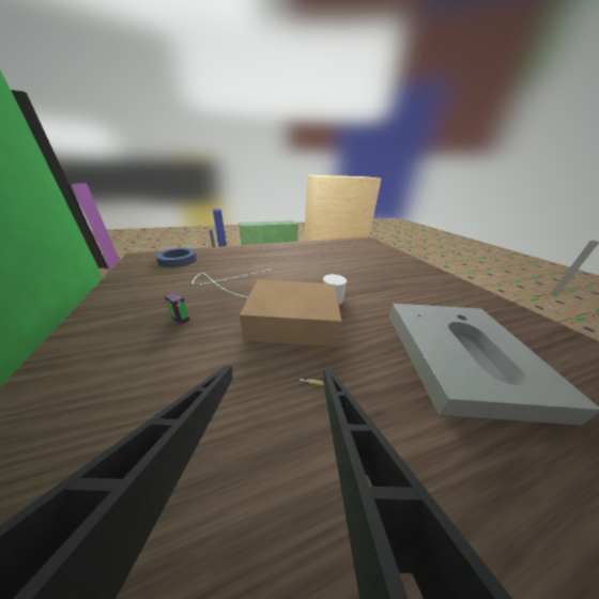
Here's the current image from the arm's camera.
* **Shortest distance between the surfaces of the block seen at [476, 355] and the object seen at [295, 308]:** 4.6 in
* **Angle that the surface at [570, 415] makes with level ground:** 90 deg
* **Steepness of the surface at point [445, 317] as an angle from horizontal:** 1 deg
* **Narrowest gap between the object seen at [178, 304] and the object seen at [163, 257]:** 10.1 in
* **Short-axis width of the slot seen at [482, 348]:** 2.2 in
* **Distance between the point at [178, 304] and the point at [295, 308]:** 8.4 in
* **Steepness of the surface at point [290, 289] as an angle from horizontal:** 0 deg
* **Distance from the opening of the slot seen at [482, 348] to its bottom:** 1.1 in
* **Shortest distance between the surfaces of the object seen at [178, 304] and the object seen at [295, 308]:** 4.6 in
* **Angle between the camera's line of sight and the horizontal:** 32 deg
